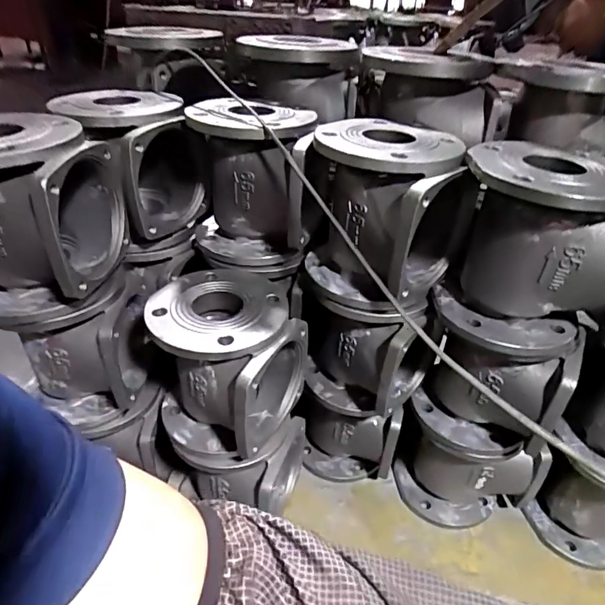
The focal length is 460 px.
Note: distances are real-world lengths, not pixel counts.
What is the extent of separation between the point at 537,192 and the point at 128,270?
565 mm

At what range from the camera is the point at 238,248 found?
679mm

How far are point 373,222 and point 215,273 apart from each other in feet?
0.781

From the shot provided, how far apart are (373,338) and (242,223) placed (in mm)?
247

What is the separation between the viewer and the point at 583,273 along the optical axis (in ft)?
1.596

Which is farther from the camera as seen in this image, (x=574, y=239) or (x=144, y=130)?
(x=144, y=130)

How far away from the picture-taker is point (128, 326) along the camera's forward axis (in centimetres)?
70.2

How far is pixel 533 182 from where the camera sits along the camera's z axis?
43.9 cm

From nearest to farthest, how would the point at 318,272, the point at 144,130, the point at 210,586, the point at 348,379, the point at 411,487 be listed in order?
the point at 210,586, the point at 144,130, the point at 318,272, the point at 348,379, the point at 411,487

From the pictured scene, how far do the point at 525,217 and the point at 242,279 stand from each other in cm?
35.9

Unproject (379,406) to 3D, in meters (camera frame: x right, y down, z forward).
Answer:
(0.107, 0.145, 0.640)

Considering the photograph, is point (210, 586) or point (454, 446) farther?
point (454, 446)

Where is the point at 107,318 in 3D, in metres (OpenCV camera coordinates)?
(-0.255, 0.021, 0.600)

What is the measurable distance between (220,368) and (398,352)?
0.223m

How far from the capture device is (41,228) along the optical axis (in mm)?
483

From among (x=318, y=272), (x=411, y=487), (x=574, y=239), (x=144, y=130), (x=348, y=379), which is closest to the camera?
(x=574, y=239)

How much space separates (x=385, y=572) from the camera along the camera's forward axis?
0.829 feet

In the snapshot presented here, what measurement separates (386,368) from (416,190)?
0.780 ft

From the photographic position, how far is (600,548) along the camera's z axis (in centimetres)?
74.1

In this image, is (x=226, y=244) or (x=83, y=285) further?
(x=226, y=244)

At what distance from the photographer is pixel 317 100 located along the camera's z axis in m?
0.728

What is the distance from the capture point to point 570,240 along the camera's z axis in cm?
47.1

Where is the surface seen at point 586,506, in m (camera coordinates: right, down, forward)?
(0.440, 0.317, 0.710)
